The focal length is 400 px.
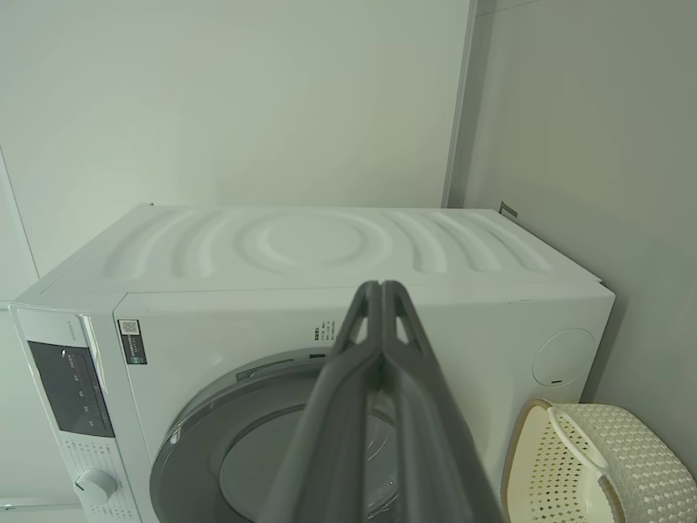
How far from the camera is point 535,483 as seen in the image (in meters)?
0.574

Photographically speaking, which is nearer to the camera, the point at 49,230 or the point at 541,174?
the point at 541,174

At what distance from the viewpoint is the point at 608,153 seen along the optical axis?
602 millimetres

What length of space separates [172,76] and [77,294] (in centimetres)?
63.1

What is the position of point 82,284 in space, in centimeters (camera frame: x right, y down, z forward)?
(-37.0, 3.2, 56.1)

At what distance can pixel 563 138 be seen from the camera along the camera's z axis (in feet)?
2.337

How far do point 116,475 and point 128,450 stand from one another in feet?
0.209

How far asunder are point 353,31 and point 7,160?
875mm

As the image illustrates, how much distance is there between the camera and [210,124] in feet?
3.275

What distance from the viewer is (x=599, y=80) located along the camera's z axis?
2.063ft

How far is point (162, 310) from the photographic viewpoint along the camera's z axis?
0.498 meters

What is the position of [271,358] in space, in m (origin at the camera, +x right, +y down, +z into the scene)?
(-0.100, 0.125, 0.503)

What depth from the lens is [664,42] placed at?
0.510 meters

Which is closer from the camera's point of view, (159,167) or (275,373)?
(275,373)

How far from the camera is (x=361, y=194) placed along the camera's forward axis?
1081 millimetres

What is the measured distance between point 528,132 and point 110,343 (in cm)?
84.6

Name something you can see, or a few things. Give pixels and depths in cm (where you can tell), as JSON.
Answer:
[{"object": "machine", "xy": [335, 249]}, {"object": "wall", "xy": [214, 89], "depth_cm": 97.5}]

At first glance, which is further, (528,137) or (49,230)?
(49,230)
